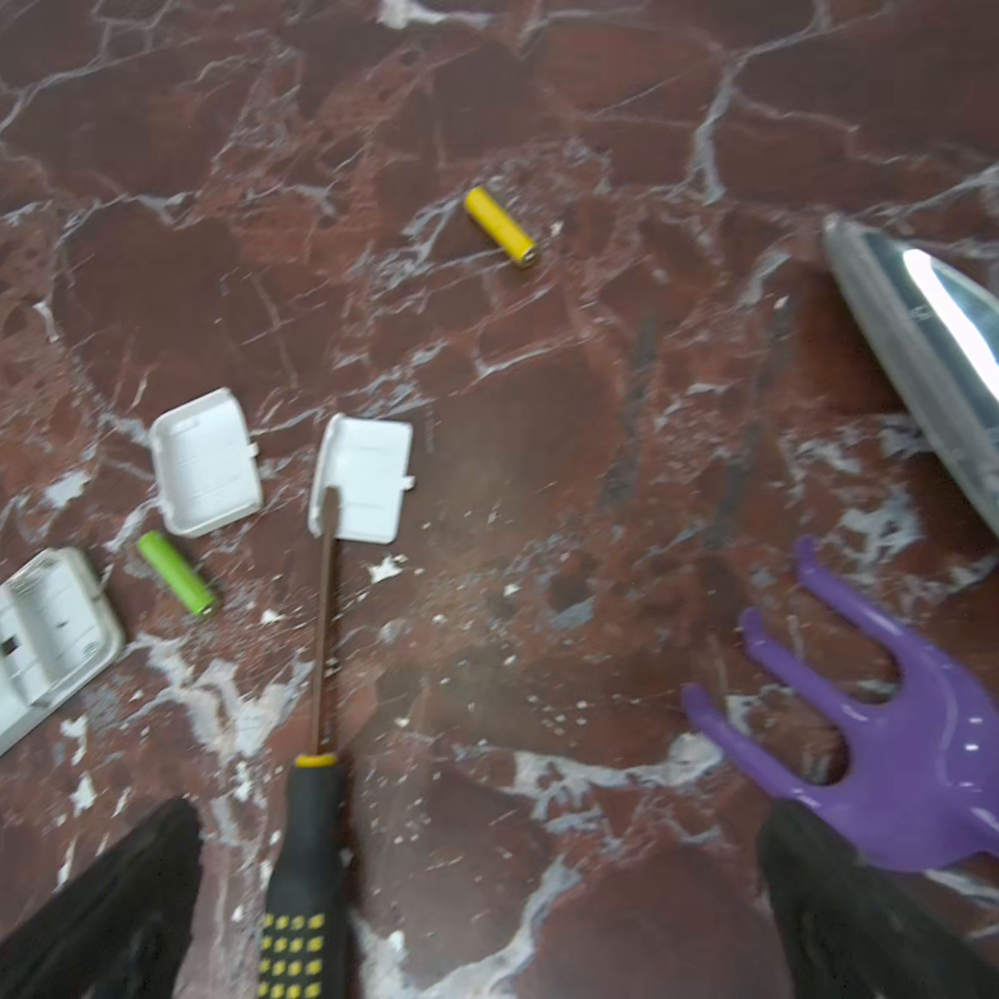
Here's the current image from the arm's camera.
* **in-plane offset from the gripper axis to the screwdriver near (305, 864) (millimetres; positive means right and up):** [-54, -98]
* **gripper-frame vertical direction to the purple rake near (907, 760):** down
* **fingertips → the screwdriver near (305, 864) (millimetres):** 125
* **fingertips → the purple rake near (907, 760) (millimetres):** 166
